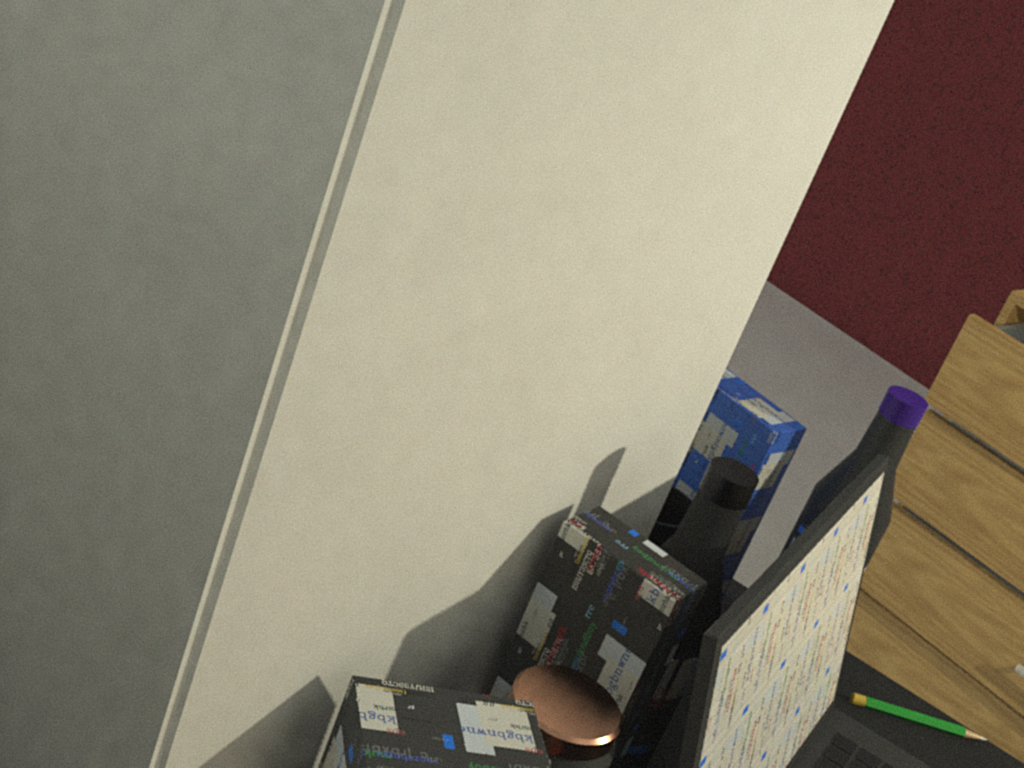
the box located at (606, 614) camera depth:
844 millimeters
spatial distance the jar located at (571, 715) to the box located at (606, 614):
77 millimeters
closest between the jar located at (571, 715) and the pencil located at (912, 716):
the jar
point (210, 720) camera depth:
660 millimeters
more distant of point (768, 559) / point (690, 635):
point (768, 559)
